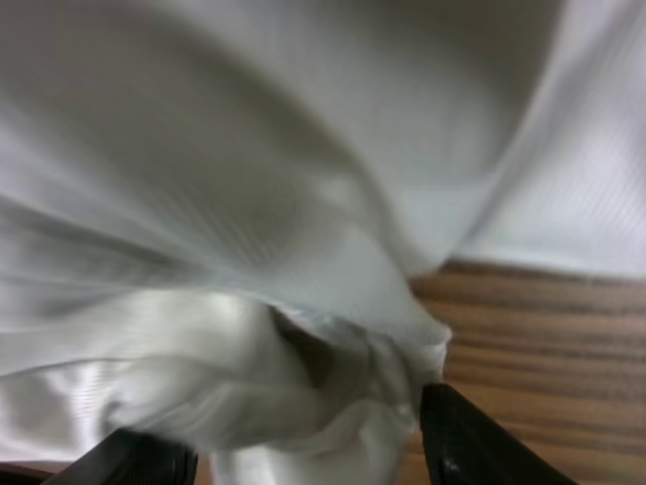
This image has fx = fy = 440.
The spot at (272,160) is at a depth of 85 millimeters.
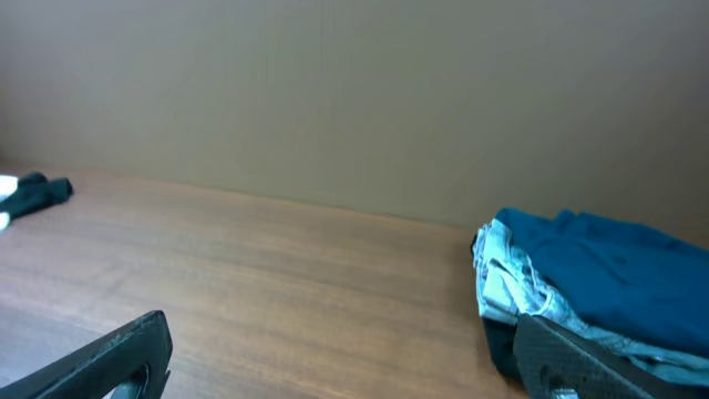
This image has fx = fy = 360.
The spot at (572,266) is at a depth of 364 millimeters.
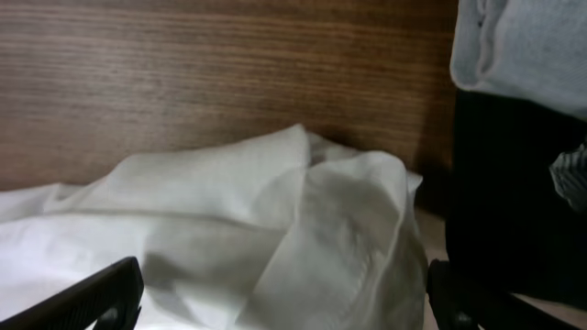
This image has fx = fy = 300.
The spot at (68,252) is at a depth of 127 millimeters.
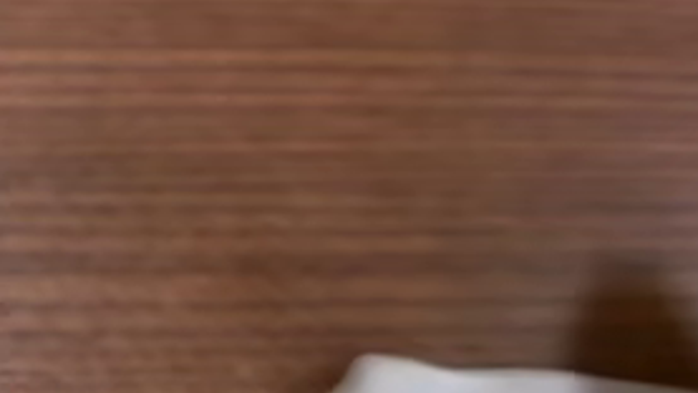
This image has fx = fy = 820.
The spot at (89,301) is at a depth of 110 millimeters.
